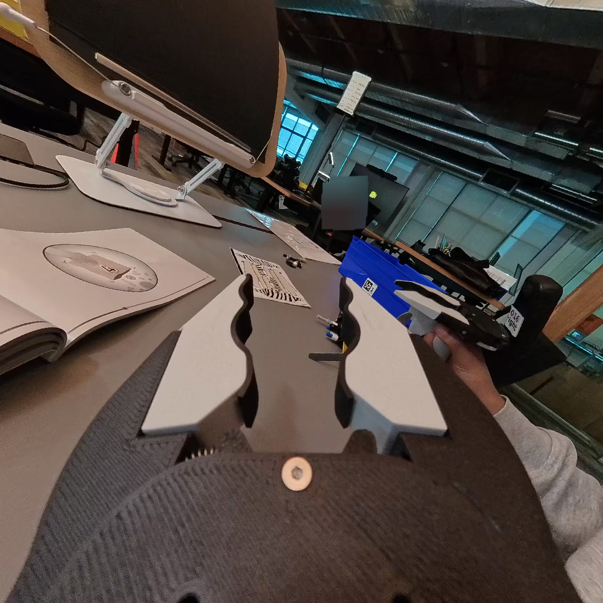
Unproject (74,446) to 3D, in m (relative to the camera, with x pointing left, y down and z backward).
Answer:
(0.110, 0.071, -0.123)

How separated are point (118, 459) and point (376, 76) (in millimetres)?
6646

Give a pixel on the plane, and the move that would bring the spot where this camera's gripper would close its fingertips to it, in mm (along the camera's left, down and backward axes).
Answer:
[333,329], offset (-43, 53, -195)

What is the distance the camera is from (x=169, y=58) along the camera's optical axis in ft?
1.033

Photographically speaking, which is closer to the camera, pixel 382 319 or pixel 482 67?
pixel 382 319

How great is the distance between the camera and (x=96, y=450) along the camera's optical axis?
0.057 meters

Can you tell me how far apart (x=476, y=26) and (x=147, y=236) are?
3372mm

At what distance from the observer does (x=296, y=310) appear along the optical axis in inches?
14.59

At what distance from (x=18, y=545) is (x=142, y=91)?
1.342ft

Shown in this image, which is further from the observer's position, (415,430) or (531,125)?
(531,125)

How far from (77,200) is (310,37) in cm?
678.4

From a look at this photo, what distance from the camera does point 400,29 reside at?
138.70 inches

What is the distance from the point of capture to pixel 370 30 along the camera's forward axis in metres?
3.859

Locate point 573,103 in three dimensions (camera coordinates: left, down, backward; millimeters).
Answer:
(-3275, -2380, -3041)

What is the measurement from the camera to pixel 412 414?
0.065 meters

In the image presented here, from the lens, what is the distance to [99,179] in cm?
39.8

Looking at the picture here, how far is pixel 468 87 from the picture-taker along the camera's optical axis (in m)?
3.815

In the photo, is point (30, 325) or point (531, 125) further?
point (531, 125)
